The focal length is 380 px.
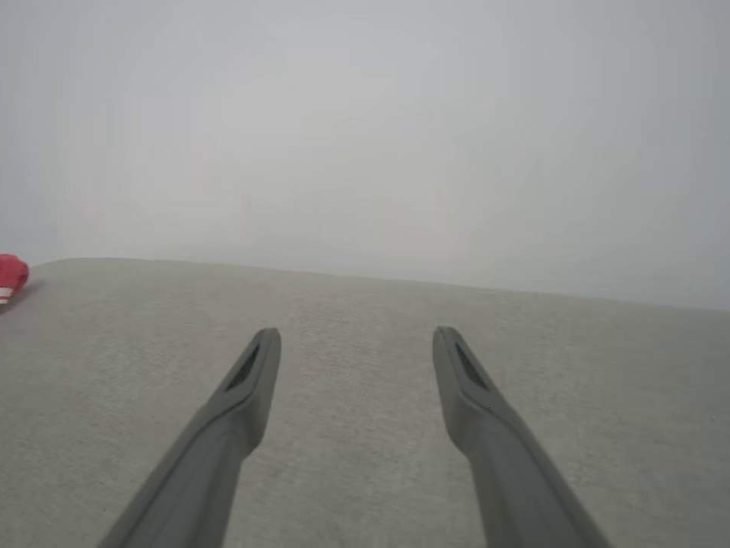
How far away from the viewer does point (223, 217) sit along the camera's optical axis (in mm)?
597

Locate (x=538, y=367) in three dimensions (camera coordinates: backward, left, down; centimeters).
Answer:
(-25.5, -11.6, 6.3)

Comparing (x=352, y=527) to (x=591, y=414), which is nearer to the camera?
(x=352, y=527)

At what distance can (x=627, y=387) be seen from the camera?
23.8 centimetres

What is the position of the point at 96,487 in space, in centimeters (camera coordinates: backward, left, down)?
(-18.7, 14.1, 11.3)

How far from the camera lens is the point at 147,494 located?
0.059m

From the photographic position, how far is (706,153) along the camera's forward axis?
41.4 centimetres

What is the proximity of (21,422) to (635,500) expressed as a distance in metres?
0.354

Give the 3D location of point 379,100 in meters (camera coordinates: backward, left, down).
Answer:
(-0.468, -0.018, -0.216)

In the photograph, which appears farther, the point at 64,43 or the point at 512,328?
the point at 64,43

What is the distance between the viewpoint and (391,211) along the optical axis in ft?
1.735

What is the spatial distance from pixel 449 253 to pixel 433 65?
0.785 feet

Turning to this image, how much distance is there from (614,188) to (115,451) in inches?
21.39

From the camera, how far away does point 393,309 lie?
0.326 m

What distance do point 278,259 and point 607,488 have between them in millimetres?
514

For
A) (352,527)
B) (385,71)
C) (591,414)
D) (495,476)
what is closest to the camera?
(495,476)

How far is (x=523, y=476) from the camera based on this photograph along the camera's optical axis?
64 millimetres

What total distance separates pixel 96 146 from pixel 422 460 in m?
0.691

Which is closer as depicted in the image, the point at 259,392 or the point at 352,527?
the point at 259,392

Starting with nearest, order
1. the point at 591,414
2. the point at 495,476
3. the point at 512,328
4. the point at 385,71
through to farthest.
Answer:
the point at 495,476 → the point at 591,414 → the point at 512,328 → the point at 385,71

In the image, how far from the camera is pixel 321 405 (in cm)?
22.9

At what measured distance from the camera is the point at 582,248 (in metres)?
0.492

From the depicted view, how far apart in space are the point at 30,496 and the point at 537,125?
543 millimetres
